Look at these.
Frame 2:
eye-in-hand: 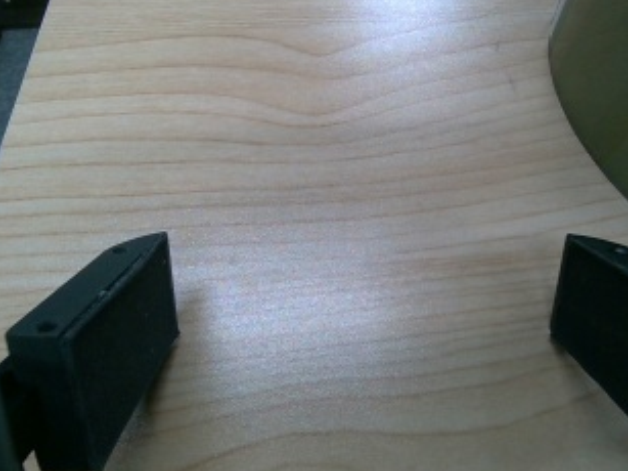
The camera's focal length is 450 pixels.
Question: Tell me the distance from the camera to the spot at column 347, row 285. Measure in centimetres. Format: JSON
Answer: {"result_cm": 11}

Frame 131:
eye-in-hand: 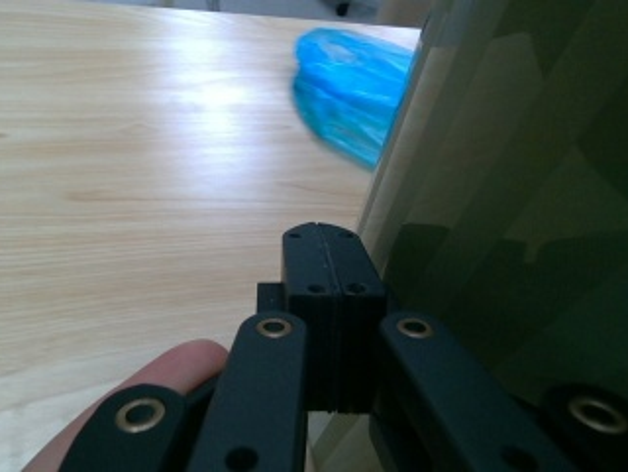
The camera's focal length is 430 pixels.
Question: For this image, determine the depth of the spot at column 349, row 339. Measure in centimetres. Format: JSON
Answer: {"result_cm": 8}

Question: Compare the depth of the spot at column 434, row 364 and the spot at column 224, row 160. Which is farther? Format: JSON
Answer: {"result": "spot at column 224, row 160"}

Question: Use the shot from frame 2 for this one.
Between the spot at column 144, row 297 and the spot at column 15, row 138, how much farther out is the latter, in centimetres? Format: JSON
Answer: {"result_cm": 5}

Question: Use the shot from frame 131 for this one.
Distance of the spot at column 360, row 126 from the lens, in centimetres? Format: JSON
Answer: {"result_cm": 30}

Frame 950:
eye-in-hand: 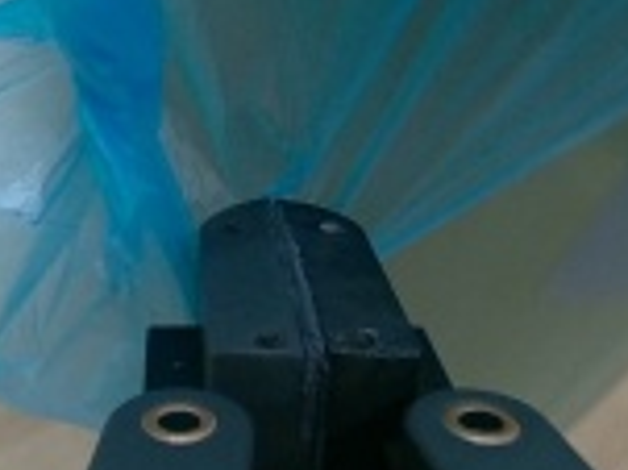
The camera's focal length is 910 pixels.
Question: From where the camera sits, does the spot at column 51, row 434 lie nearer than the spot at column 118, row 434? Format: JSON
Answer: {"result": false}

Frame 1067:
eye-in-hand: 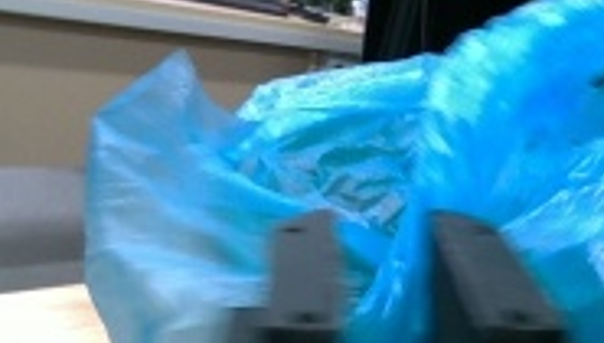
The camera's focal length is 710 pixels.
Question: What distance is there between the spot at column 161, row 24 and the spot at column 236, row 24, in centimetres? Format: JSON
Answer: {"result_cm": 21}

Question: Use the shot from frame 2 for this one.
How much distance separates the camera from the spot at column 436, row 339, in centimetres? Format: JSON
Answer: {"result_cm": 10}

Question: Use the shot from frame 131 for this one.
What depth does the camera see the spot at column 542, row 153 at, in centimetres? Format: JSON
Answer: {"result_cm": 7}

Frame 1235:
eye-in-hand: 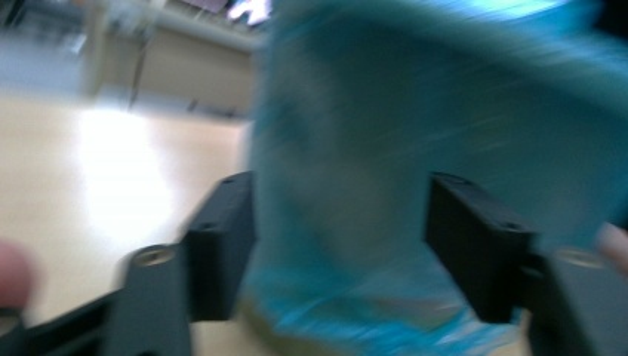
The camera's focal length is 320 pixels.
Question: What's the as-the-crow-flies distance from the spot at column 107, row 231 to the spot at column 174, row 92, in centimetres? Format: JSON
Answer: {"result_cm": 149}

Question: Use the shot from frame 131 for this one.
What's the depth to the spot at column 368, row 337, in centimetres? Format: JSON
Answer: {"result_cm": 8}

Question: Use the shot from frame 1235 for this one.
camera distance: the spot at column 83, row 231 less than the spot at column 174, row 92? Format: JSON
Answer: {"result": true}

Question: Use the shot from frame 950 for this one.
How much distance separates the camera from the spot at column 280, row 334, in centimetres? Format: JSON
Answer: {"result_cm": 8}

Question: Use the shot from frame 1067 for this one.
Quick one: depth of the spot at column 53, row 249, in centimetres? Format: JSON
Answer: {"result_cm": 201}

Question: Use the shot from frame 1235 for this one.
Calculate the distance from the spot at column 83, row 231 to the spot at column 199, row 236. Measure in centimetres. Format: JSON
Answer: {"result_cm": 22}

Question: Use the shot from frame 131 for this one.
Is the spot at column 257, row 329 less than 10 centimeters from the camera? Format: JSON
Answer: {"result": true}

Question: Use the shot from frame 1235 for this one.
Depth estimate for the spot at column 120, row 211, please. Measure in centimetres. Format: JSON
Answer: {"result_cm": 27}

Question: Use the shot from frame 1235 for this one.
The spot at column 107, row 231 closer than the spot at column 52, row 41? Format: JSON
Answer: {"result": true}

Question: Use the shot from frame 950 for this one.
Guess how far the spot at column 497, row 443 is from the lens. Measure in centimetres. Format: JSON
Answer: {"result_cm": 7}

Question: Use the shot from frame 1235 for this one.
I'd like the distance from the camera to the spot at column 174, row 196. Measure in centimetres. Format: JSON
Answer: {"result_cm": 31}

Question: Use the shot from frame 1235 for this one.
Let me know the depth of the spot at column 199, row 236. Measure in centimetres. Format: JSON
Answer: {"result_cm": 7}

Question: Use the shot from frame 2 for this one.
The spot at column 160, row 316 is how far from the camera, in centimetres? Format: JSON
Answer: {"result_cm": 8}

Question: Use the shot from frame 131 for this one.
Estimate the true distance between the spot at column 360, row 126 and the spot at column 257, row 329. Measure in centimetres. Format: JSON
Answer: {"result_cm": 25}

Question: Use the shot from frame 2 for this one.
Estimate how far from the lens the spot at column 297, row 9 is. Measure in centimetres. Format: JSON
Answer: {"result_cm": 15}

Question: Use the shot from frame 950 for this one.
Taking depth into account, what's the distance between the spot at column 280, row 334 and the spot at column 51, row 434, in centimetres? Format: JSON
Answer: {"result_cm": 13}

